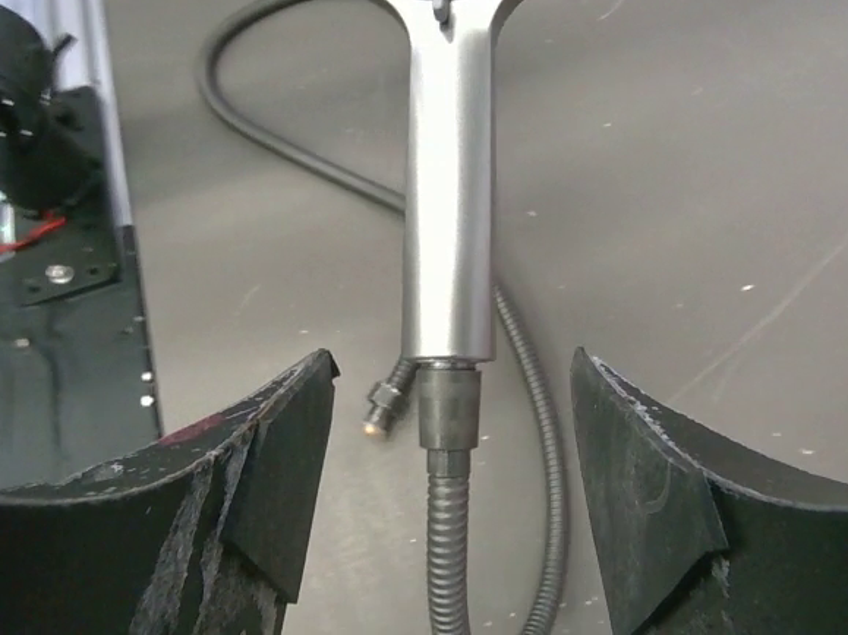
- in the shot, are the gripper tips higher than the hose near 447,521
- Yes
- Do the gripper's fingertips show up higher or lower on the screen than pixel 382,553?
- Higher
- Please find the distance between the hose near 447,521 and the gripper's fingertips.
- Roughly 2.2 inches
